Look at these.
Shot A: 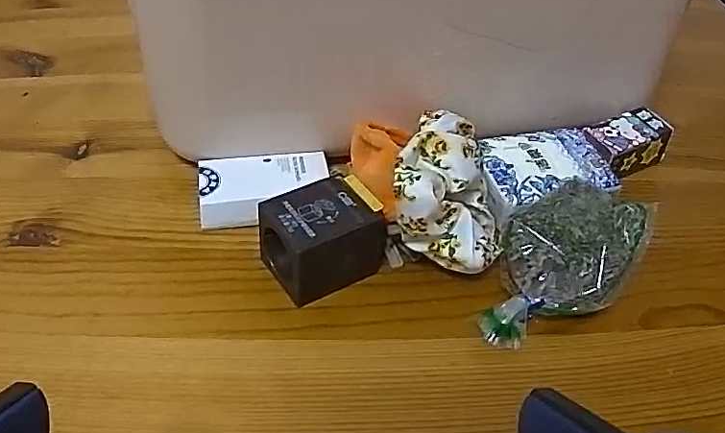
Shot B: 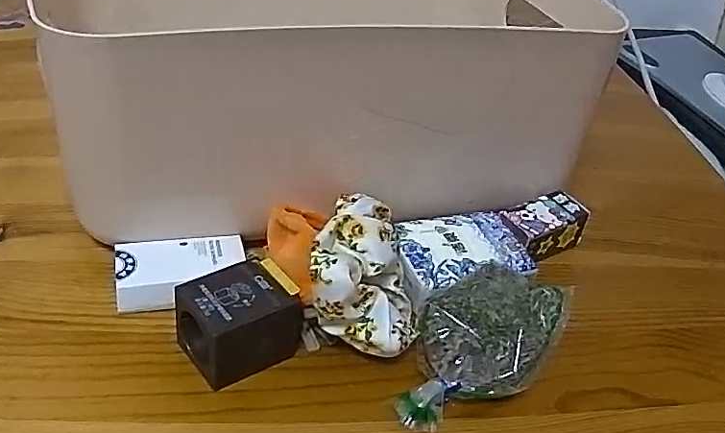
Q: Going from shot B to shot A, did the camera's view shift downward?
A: Yes
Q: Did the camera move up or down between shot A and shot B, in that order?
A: Up
